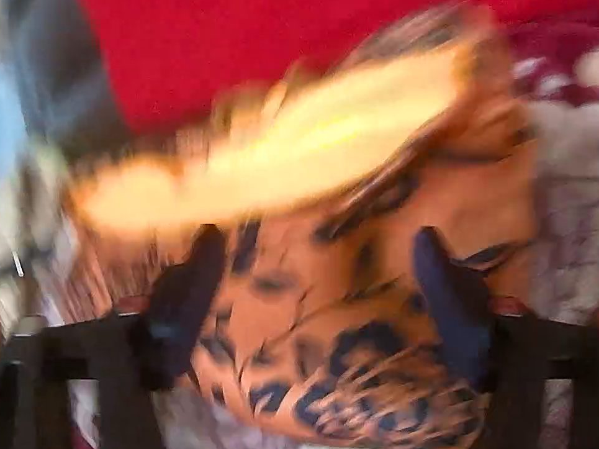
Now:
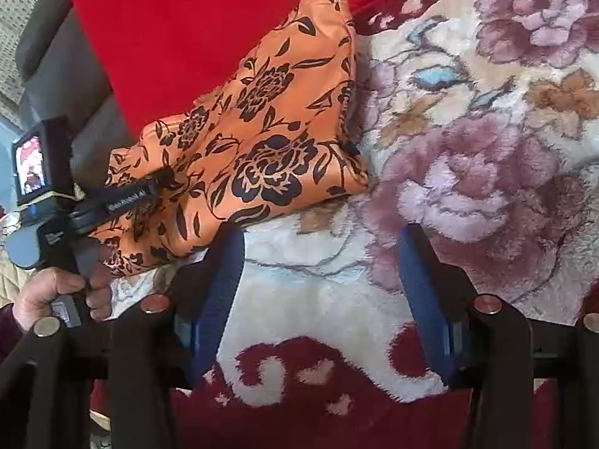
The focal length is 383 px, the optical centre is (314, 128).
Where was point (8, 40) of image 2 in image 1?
out of view
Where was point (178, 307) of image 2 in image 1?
on the gripper
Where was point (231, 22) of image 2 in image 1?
[280, 2]
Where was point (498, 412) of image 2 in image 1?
on the gripper
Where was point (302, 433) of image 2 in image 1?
out of view
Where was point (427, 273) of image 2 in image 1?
on the gripper
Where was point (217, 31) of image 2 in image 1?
[256, 12]
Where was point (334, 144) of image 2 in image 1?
hidden
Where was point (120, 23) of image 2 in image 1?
out of view
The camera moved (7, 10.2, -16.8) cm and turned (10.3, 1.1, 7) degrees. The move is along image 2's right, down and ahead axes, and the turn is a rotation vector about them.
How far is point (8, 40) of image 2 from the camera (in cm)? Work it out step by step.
Match in image 1: out of view, so can't triangulate
Depth ≈ 95.9 cm
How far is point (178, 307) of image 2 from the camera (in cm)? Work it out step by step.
Match in image 1: it moves with the camera, so can't triangulate
Depth ≈ 7.8 cm
